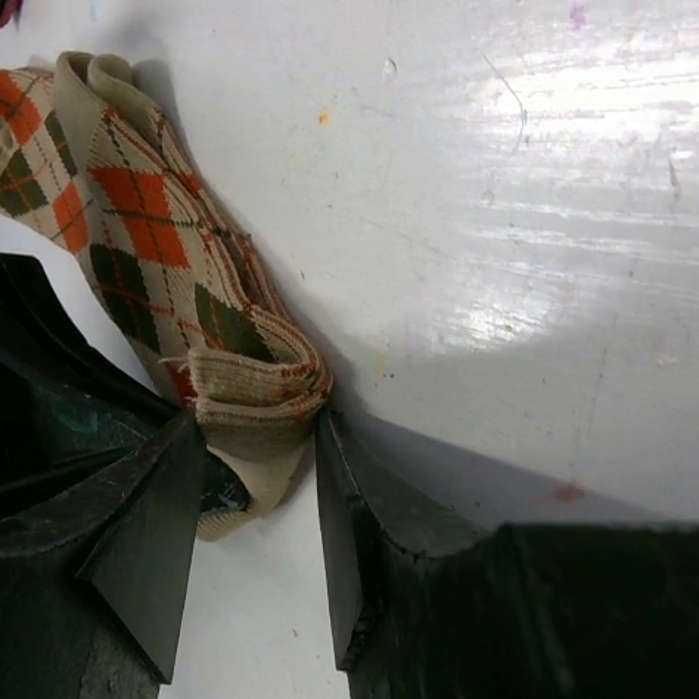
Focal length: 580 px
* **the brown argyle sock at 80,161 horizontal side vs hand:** left
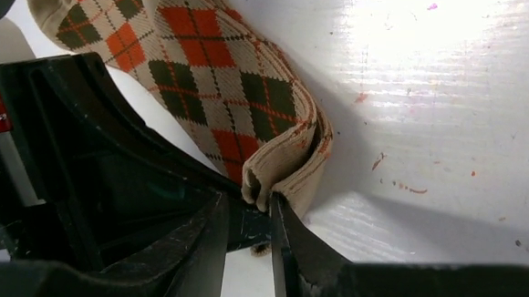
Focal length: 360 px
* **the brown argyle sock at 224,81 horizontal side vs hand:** left
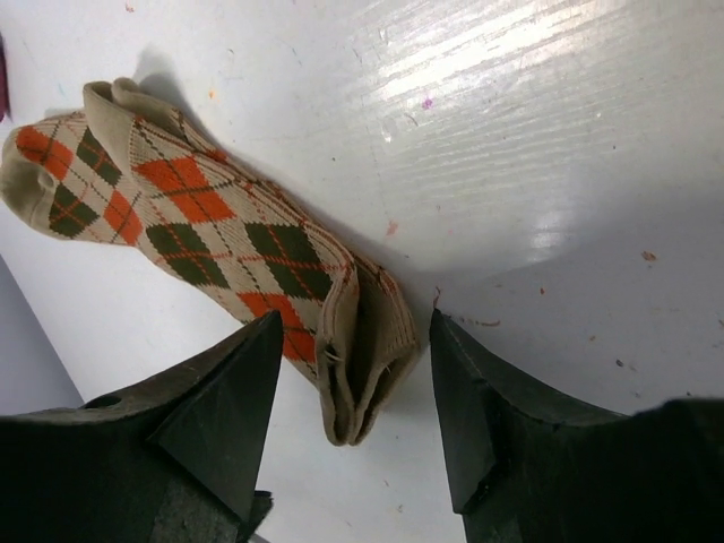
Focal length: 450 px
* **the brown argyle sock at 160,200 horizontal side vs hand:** left
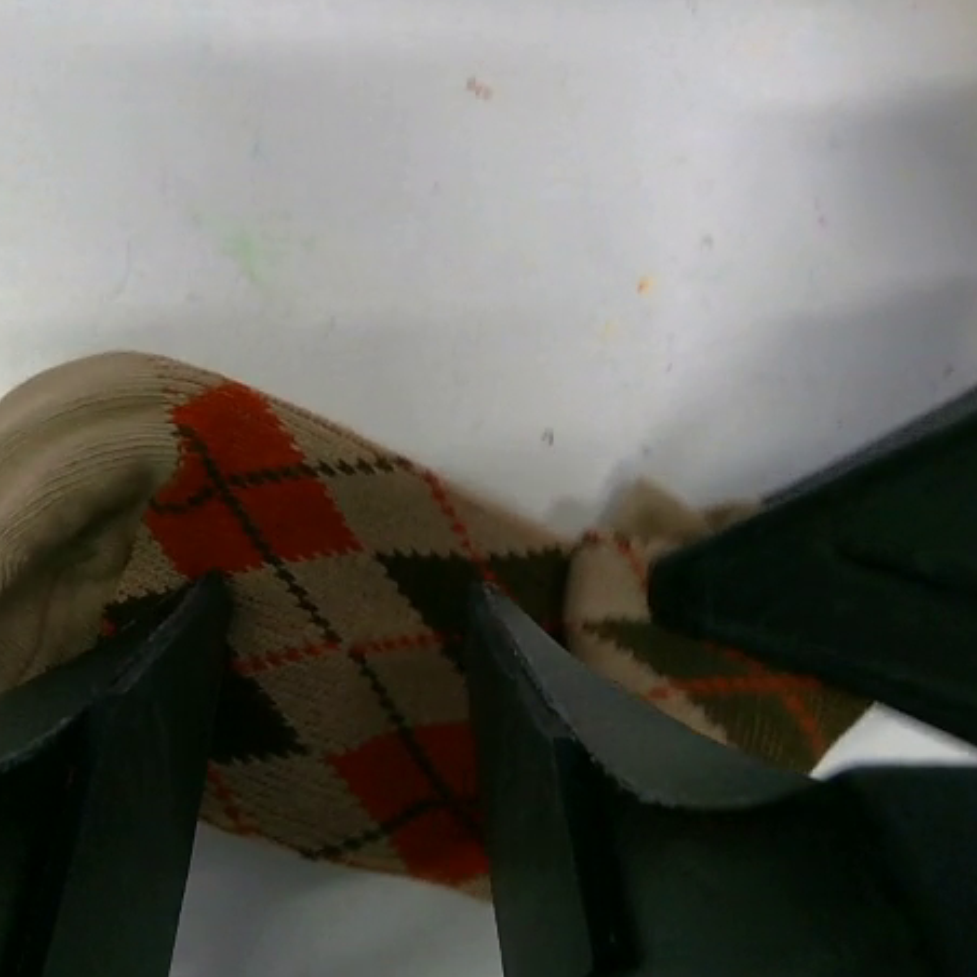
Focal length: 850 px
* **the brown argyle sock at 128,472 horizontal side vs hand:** left
